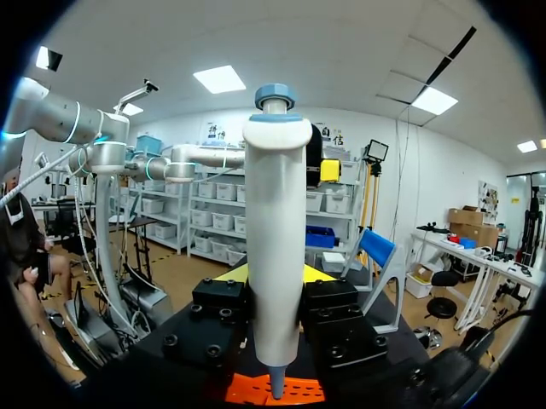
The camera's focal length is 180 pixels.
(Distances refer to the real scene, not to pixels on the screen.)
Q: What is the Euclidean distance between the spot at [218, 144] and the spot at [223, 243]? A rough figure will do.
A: roughly 6 ft
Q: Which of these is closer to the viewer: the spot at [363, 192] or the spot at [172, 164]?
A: the spot at [172, 164]
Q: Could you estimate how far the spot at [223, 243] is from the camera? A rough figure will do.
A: roughly 8 ft
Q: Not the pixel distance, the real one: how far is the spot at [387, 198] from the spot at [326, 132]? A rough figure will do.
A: roughly 5 ft
